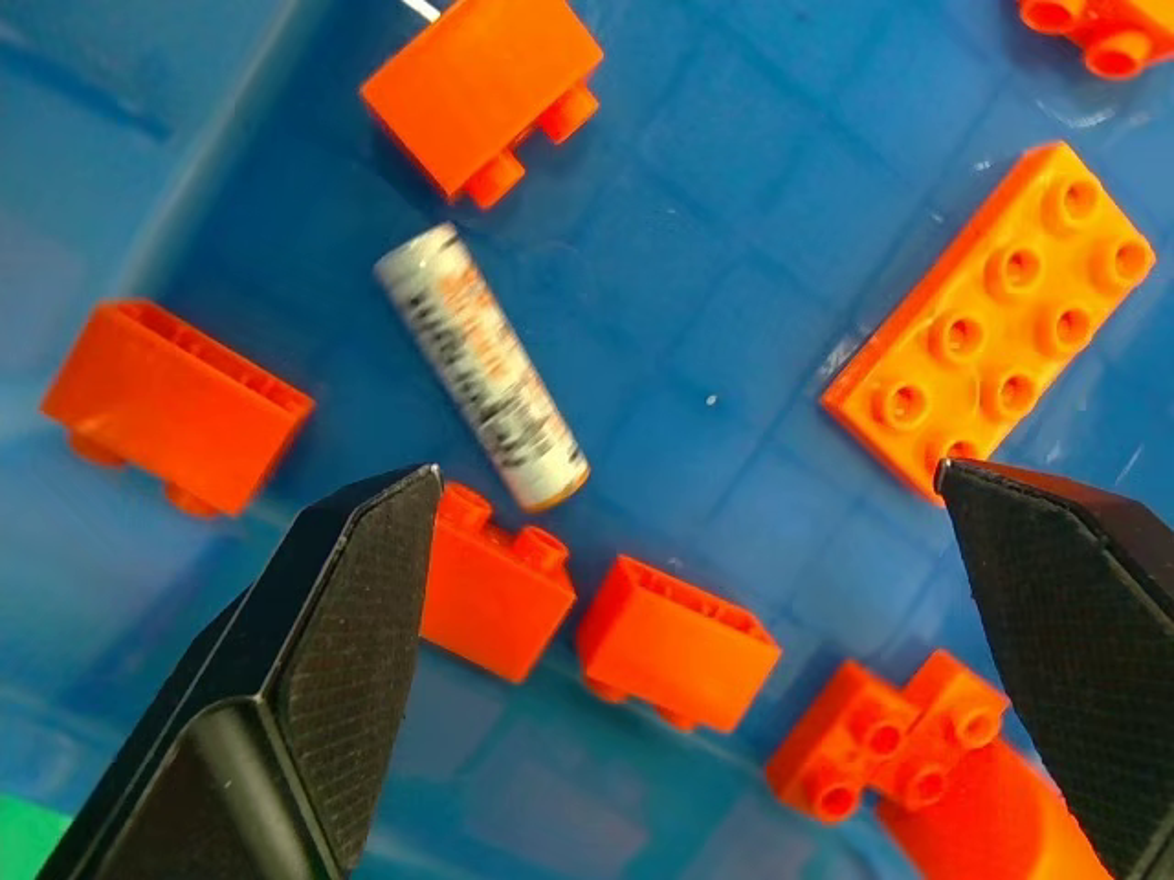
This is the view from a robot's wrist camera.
Should a planner that only sees the right half of the picture be able to grasp the orange brick at (1050, 255)? Yes.
Taking horizontal pixel position as a number rising toward the right, does the orange brick at (1050, 255) score lower than the battery at (430, 275)? No.
